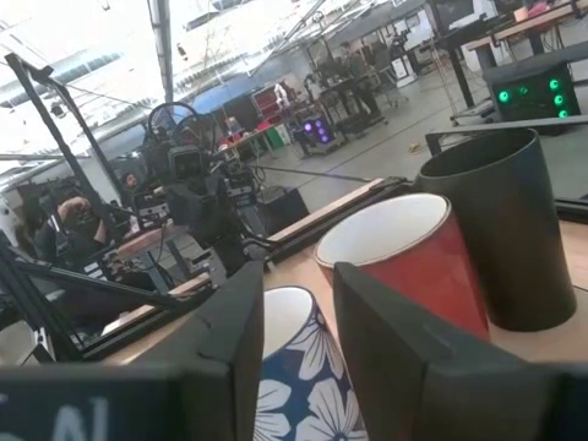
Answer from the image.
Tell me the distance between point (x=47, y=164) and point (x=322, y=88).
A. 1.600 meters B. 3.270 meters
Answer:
B. 3.270 meters
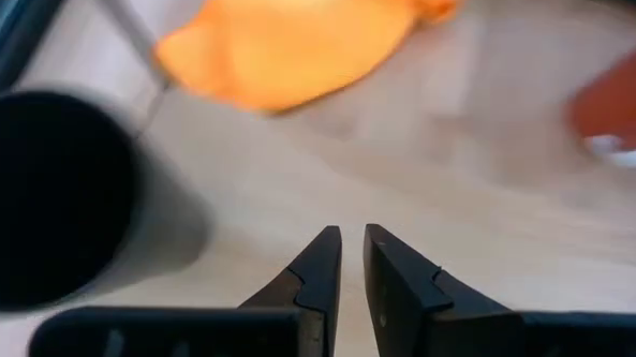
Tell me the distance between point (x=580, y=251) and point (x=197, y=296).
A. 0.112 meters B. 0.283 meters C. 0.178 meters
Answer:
B. 0.283 meters
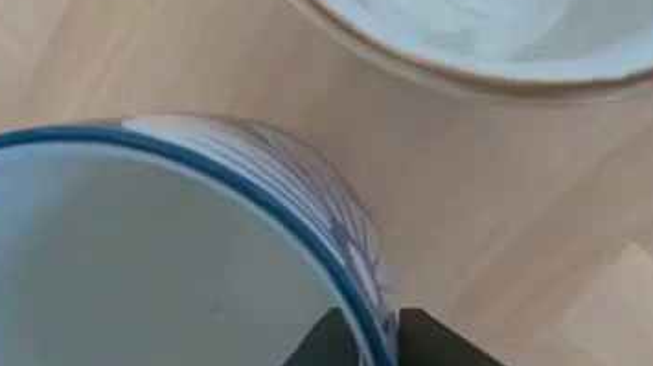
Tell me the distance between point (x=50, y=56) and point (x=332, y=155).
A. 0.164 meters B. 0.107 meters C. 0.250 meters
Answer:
B. 0.107 meters
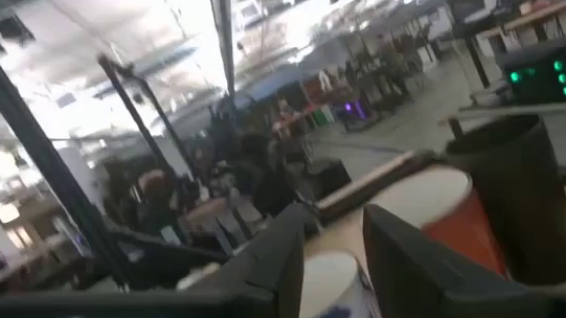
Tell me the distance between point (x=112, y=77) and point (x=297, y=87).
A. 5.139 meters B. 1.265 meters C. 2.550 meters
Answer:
C. 2.550 meters
